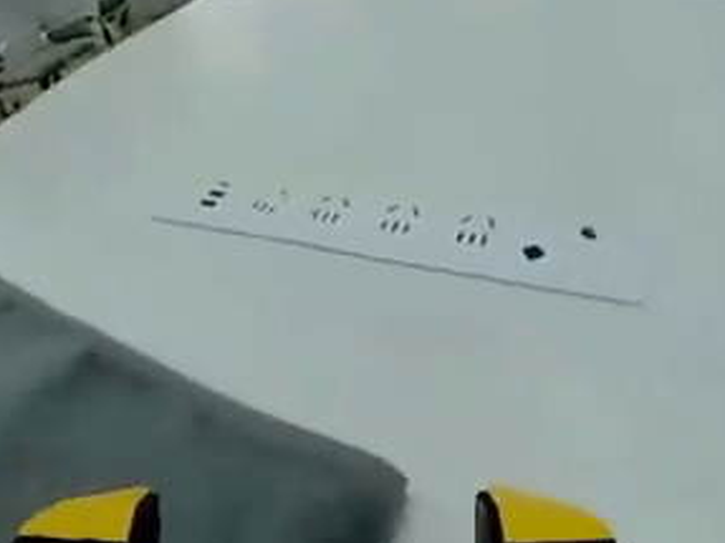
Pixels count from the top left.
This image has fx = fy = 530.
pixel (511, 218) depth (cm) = 27.2
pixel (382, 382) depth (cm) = 21.3
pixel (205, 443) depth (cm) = 20.1
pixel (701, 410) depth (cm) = 17.4
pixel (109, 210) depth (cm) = 34.9
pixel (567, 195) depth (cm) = 28.0
